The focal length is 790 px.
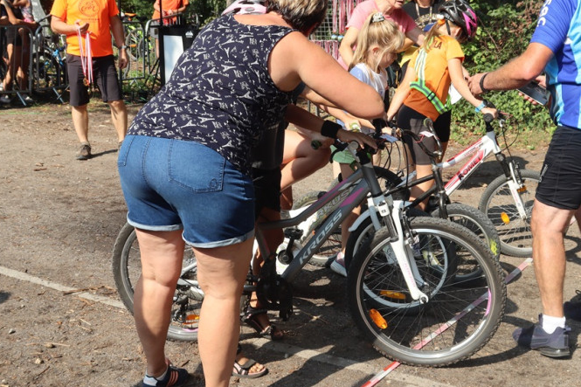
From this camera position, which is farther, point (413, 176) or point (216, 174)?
point (413, 176)

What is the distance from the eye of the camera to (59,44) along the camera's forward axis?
14148mm

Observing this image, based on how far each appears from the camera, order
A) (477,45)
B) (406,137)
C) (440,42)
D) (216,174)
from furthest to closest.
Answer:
(477,45) > (440,42) > (406,137) > (216,174)

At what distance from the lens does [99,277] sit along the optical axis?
5.15 m

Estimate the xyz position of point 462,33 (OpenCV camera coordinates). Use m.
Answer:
(1.33, -1.23, 5.98)

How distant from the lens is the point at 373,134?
402cm

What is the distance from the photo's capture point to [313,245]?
13.3ft

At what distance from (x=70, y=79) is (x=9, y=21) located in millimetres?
5011

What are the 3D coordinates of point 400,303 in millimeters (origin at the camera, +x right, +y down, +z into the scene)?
(588, 586, 4202)

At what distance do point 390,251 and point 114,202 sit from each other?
11.9 ft

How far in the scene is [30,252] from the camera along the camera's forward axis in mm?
5590

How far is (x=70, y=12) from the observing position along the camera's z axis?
8.15 m

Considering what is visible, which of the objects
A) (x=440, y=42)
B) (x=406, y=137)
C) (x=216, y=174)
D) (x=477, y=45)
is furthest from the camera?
(x=477, y=45)

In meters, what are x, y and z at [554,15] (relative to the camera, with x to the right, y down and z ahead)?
(1.32, -0.89, 3.86)

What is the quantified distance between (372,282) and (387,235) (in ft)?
1.14

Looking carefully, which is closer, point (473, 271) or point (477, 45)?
point (473, 271)

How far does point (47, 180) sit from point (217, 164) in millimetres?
5119

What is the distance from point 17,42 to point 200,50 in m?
10.4

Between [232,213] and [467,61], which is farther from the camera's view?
[467,61]

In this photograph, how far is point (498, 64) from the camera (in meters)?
10.9

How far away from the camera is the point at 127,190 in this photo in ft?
10.4

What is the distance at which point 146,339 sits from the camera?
3462 mm

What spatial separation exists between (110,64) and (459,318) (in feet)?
17.4
